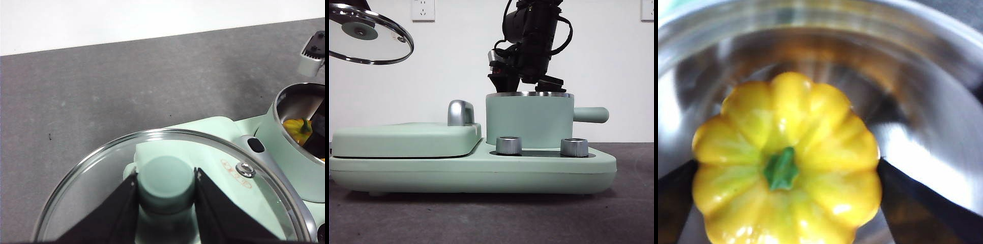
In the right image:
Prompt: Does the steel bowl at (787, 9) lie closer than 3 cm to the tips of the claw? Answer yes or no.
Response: no

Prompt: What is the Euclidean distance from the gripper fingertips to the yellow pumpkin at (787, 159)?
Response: 23 mm

